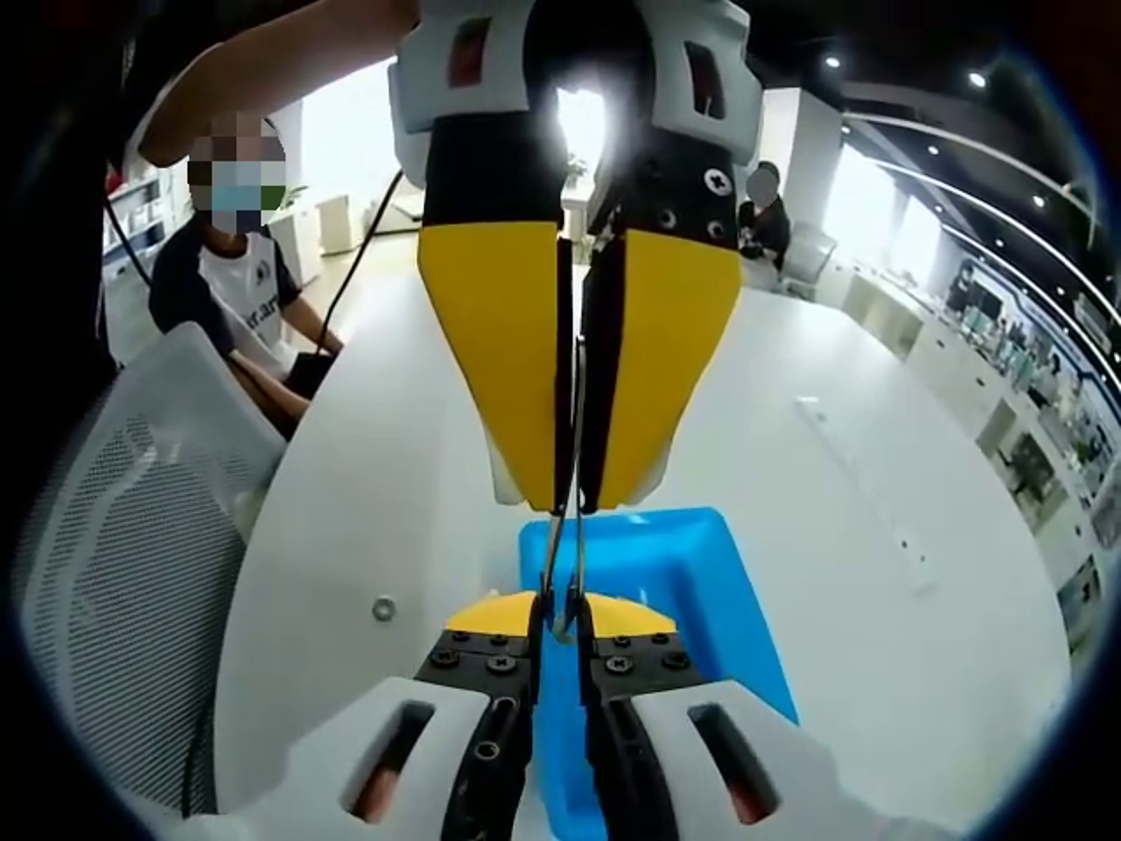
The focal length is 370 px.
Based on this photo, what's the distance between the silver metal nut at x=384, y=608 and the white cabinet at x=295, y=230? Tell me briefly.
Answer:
I'd say 318.3 cm.
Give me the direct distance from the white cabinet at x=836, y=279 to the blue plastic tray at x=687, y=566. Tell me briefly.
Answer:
It's about 311.9 cm.
